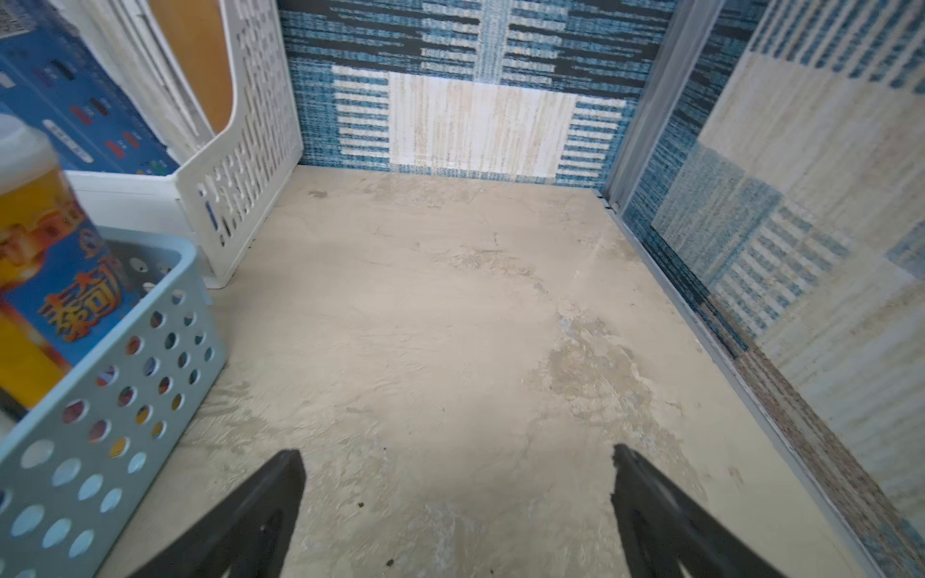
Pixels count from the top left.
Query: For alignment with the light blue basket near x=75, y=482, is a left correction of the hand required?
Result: Yep
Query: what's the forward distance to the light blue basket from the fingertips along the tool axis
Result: Roughly 0.020m
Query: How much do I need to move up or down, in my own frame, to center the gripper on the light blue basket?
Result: Down: 0.036m
